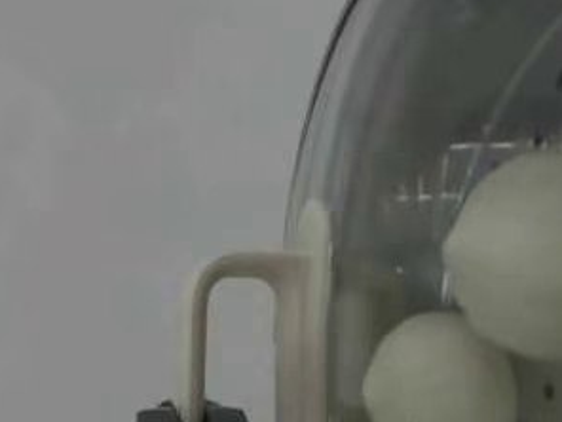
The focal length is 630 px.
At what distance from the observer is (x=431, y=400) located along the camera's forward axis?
29.6cm

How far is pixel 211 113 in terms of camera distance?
1.815ft

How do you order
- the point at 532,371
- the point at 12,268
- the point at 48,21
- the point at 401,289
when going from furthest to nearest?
the point at 48,21, the point at 12,268, the point at 401,289, the point at 532,371

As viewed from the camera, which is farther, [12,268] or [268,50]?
[268,50]

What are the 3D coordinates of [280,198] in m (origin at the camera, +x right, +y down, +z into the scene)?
(-0.003, -0.010, 0.552)

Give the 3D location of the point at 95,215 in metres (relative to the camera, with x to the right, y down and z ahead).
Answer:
(-0.156, 0.003, 0.513)

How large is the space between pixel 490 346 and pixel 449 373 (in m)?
0.025

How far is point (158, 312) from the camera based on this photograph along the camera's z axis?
0.510 m

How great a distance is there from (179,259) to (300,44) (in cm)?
22.1

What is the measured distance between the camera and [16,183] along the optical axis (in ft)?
1.650

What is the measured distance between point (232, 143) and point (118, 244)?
0.132 m

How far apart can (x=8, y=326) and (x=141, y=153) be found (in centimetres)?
18.4

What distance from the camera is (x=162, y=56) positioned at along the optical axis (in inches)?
21.76

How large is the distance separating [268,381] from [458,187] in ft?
0.877

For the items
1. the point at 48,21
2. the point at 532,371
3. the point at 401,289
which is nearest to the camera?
the point at 532,371

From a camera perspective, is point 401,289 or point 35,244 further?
point 35,244

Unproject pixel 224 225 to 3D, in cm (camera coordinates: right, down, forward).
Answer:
(-4.9, 1.2, 53.7)

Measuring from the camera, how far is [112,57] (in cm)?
54.2

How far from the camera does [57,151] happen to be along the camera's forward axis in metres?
0.516

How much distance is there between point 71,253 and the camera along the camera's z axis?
503 mm

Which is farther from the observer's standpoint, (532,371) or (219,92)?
(219,92)

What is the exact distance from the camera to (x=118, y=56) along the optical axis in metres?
0.544
